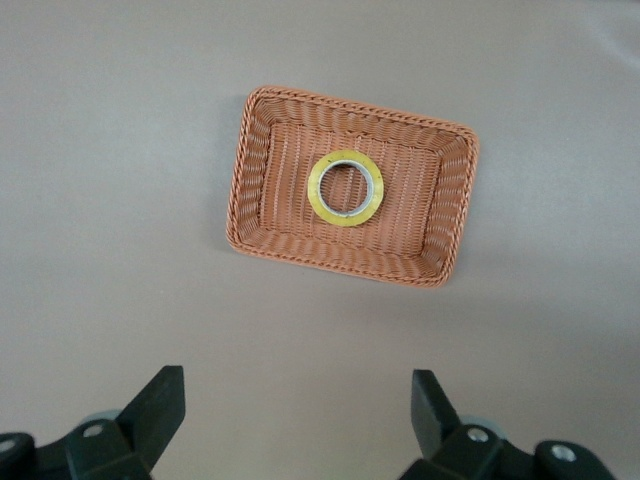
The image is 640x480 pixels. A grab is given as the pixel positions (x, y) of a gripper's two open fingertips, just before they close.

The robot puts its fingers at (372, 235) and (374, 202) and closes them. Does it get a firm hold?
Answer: No

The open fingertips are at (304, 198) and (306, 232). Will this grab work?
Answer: No

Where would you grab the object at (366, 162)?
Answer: [[348, 203], [356, 229]]

